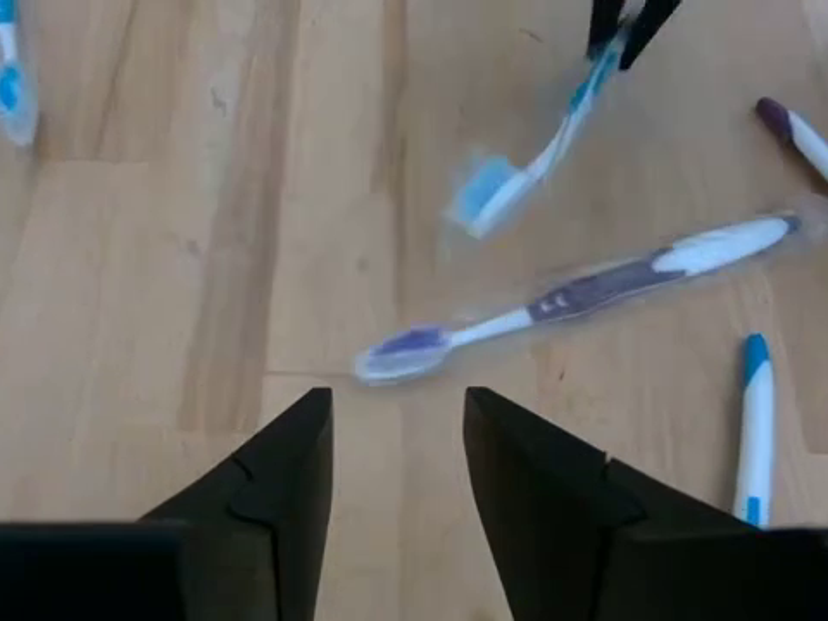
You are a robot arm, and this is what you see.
The jaws are nearer to one of the blue toothbrush at (9, 94) and the plastic-wrapped toothbrush at (407, 356), namely the plastic-wrapped toothbrush.
